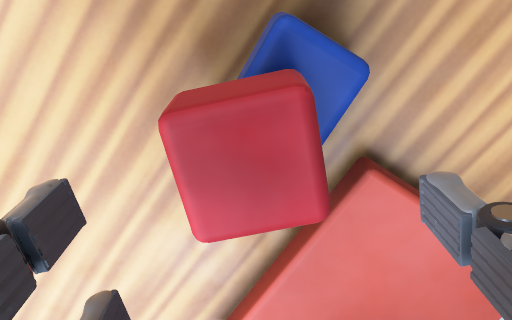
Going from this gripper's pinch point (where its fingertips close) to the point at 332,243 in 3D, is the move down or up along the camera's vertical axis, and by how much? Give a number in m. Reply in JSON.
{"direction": "down", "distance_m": 0.034}

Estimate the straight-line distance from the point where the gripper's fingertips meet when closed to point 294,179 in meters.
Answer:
0.04

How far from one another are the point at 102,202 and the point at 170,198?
0.172ft

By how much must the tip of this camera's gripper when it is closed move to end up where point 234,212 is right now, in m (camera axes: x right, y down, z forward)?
(-0.011, -0.002, 0.030)

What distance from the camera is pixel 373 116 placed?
0.27 m

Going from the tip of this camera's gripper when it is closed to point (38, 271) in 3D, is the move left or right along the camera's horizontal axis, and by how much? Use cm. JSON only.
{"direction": "left", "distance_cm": 7.0}

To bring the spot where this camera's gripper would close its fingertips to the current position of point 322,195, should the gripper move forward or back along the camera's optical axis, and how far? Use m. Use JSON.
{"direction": "forward", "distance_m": 0.029}

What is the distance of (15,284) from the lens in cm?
10.7

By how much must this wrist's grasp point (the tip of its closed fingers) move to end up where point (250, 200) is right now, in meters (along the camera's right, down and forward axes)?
(-0.003, -0.008, 0.028)

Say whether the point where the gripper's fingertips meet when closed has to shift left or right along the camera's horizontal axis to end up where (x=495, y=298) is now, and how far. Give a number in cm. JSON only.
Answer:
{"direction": "right", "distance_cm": 6.6}

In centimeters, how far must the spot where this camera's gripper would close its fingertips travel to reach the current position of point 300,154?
4.0

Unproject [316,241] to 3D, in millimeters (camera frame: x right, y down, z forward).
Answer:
(44, 59, 276)

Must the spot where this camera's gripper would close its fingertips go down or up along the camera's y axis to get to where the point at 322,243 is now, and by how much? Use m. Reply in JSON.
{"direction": "down", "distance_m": 0.034}

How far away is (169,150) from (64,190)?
4.8 centimetres

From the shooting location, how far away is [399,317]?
306 mm

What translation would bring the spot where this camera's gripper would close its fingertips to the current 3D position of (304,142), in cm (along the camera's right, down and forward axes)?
(2.1, -3.5, 1.7)

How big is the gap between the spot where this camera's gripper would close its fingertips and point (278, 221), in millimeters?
34

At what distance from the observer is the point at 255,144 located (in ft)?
0.55

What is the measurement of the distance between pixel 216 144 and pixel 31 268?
0.08 m

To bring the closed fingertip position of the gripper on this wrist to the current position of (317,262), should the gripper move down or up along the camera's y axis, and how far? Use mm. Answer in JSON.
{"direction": "down", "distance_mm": 49}
